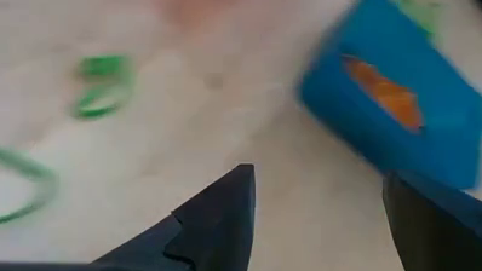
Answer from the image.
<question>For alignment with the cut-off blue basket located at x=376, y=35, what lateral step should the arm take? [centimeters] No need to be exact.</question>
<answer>Something like 8 centimeters to the right.</answer>
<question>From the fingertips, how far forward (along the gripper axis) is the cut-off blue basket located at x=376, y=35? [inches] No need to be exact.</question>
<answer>I'd say 12 inches.</answer>
